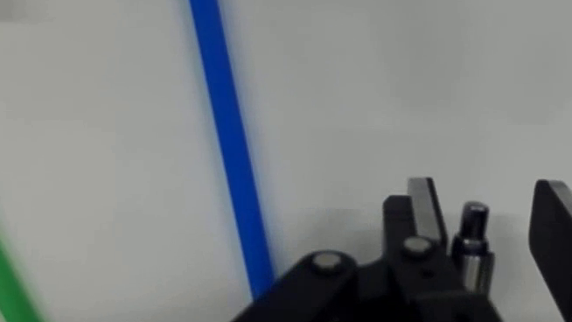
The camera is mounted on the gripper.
Looking through the camera, the spot at pixel [412, 29] is about 177 mm away.
The camera is separated from the spot at pixel [295, 288] by 115 mm.
Measured from the camera, the spot at pixel [512, 72] is 178 mm away.
Comparing how far the spot at pixel [159, 217] and the spot at pixel [360, 295] are from the camera, the nearer is the spot at pixel [360, 295].
Going straight from the spot at pixel [159, 217] to the spot at pixel [109, 303] covers 33 mm.
The camera is separated from the spot at pixel [109, 303] by 198 mm.
